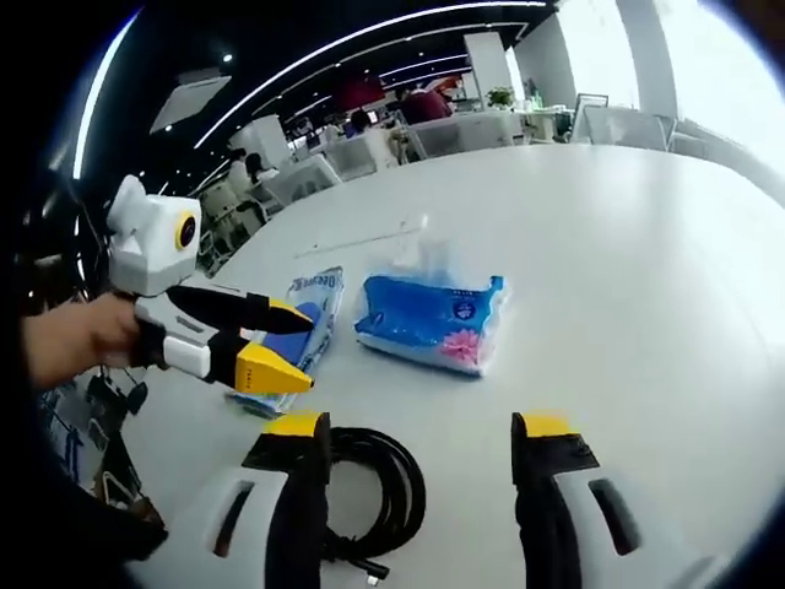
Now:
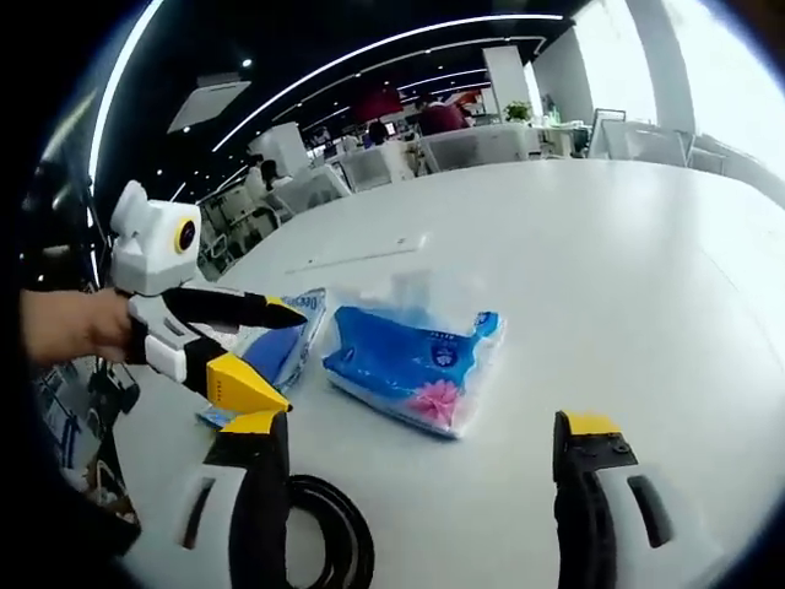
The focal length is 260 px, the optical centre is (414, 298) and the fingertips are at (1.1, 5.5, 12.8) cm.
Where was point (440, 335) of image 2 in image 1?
[462, 292]
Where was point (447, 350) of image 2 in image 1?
[466, 305]
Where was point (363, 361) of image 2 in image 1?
[394, 321]
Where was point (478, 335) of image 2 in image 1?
[493, 289]
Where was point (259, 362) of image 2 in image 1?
[280, 345]
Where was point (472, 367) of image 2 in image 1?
[489, 316]
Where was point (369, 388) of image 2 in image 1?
[401, 342]
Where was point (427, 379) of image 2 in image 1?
[452, 330]
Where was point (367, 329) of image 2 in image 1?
[395, 294]
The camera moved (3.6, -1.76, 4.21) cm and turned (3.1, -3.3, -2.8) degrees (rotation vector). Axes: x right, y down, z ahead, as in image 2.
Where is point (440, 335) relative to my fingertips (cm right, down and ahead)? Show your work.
Same point in image 1: (462, 292)
Lens distortion: small
Corrected for the turn = (462, 292) rotated by (-3.1, 3.3, 2.8) degrees = (478, 309)
Disparity in x = 478 - 440 = 38 px
Pixels from centre = 478 - 414 = 64 px
Depth = (focal length * move right - pixels from centre * move ahead) / disparity = (260 * 3.6 - 64 * 4.21) / 38 = (936 - 269.44) / 38 = 666.56 / 38 = 17.5 cm
Right of the camera = (x - centre x) * depth / focal length = (440 - 414) * 17.5 / 260 = 1.8 cm
Down from the camera = (y - centre y) * depth / focal length = (335 - 298) * 17.5 / 260 = 2.5 cm
Offset = (right, down, depth) - fingertips = (1.8, 2.5, 17.5) - (1.1, 5.5, 12.8) = (0.7, -3.0, 4.7) cm
Between the fingers? no
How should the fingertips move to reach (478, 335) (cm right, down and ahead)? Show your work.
Same point in image 1: (493, 289)
Lens distortion: small
Corrected for the turn = (493, 289) rotated by (-3.1, 3.3, 2.8) degrees = (510, 307)
Disparity in x = 510 - 478 = 32 px
Pixels from centre = 510 - 414 = 96 px
Depth = (focal length * move right - pixels from centre * move ahead) / disparity = (260 * 3.6 - 96 * 4.21) / 32 = (936 - 404.16) / 32 = 531.84 / 32 = 16.6 cm
Right of the camera = (x - centre x) * depth / focal length = (478 - 414) * 16.6 / 260 = 4.1 cm
Down from the camera = (y - centre y) * depth / focal length = (335 - 298) * 16.6 / 260 = 2.4 cm
Offset = (right, down, depth) - fingertips = (4.1, 2.4, 16.6) - (1.1, 5.5, 12.8) = (3.0, -3.1, 3.8) cm
Between the fingers? no
